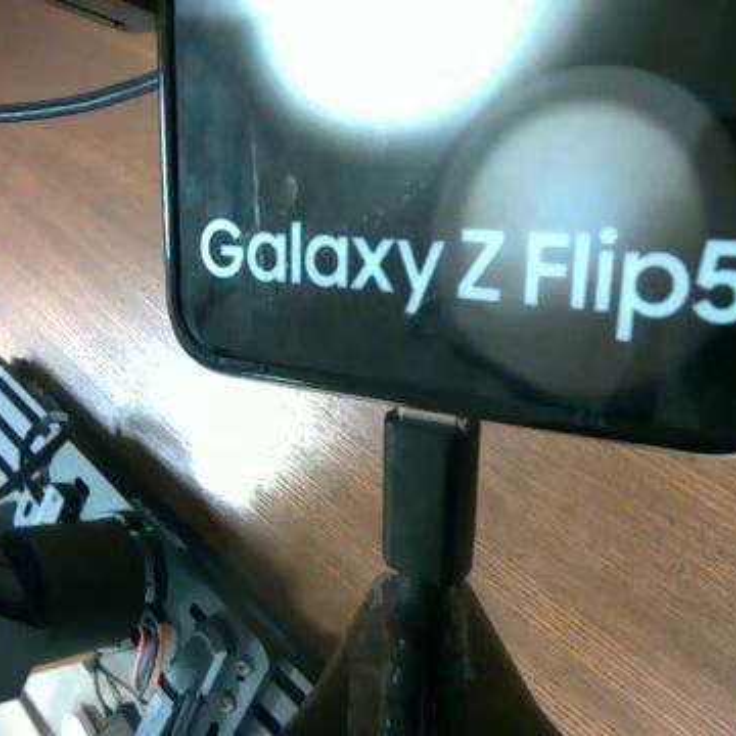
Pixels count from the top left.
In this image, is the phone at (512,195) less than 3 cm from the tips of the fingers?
no
